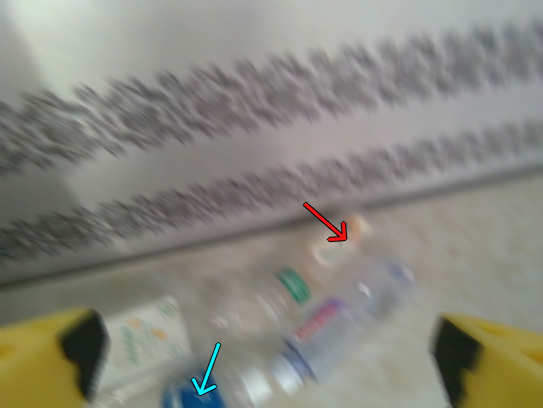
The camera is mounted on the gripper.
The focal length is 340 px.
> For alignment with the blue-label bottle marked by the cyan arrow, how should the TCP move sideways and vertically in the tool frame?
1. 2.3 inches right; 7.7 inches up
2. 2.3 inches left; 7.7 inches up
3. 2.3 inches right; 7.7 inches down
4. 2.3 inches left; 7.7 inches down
4
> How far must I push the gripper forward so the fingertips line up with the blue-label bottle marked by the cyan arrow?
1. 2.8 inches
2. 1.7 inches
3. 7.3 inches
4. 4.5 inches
4
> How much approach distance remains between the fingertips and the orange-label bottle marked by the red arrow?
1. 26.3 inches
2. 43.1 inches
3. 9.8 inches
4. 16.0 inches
3
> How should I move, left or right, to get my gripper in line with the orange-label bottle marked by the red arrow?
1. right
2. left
1
